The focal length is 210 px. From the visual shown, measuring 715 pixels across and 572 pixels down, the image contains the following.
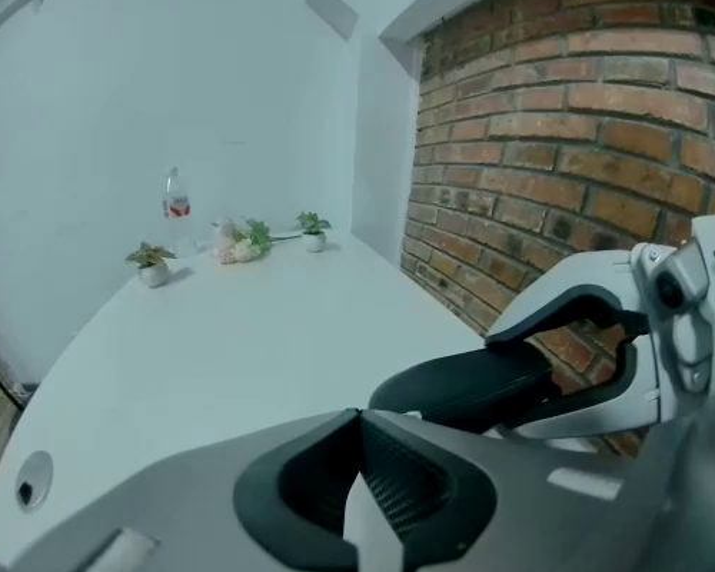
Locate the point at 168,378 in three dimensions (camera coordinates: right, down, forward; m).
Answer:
(-0.190, 0.088, 0.161)

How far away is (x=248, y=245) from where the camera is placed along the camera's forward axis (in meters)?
0.421

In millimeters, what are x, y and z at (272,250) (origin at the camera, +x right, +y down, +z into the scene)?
(-203, -86, 496)

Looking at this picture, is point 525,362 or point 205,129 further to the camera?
point 205,129

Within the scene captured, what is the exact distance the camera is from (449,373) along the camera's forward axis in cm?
12.8

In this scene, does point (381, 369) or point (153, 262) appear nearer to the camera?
point (381, 369)

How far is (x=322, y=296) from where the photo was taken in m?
0.318

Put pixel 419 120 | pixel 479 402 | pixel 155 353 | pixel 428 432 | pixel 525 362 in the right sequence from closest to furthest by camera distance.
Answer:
pixel 428 432 → pixel 479 402 → pixel 525 362 → pixel 155 353 → pixel 419 120

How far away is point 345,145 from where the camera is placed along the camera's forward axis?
2.035 feet

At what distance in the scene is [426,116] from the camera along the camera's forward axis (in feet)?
1.780

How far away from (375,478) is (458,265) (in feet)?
1.717

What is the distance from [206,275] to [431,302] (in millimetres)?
409

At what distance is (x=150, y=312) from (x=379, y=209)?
0.655 metres

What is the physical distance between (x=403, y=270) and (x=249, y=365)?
65.1 cm

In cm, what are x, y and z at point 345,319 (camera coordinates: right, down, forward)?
(-1.5, 4.2, 26.8)

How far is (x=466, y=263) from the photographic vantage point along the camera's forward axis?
494mm

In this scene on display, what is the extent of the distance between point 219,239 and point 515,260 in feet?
1.995

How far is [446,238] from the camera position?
54.9 centimetres

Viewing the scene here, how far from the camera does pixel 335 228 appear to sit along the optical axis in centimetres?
72.4

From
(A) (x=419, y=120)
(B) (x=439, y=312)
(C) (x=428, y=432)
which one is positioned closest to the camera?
(C) (x=428, y=432)

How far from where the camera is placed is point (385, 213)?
707 mm

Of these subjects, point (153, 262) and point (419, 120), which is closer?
point (153, 262)

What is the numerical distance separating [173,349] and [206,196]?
59.7 centimetres
